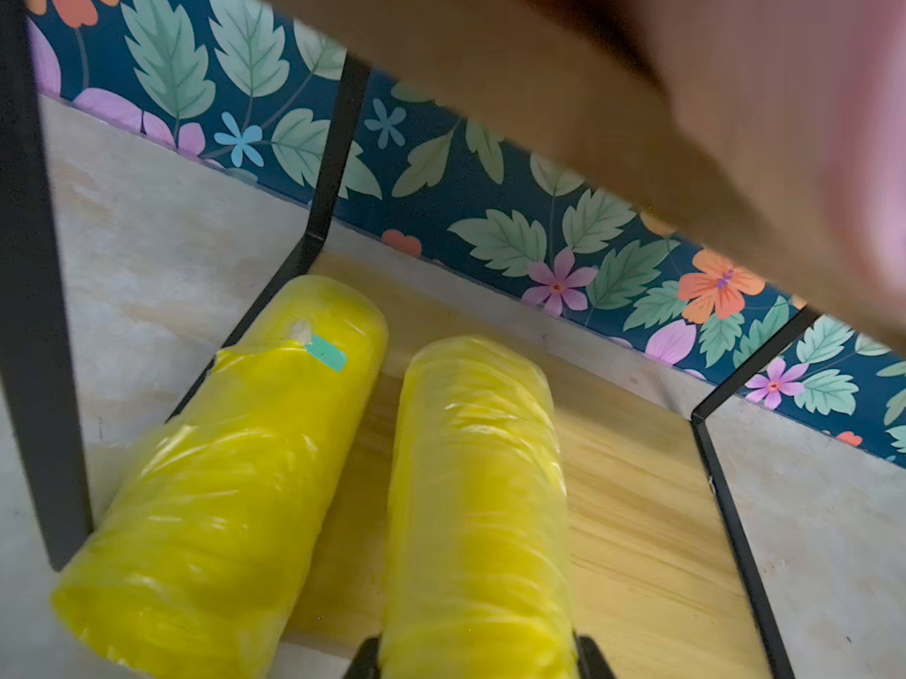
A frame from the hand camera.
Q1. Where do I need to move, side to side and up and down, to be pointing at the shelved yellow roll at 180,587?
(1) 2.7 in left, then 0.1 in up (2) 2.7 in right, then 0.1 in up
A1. 1

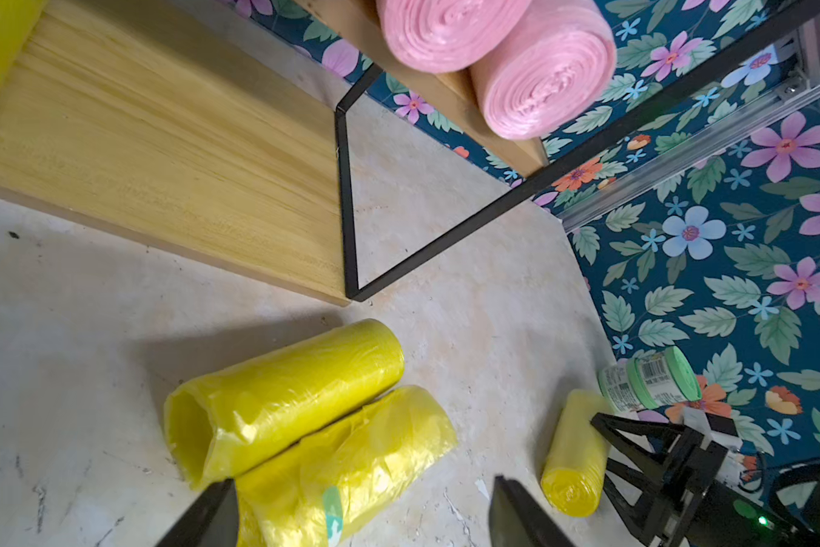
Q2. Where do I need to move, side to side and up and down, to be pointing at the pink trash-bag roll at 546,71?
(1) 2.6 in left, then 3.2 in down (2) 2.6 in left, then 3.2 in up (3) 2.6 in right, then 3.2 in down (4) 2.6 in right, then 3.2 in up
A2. 4

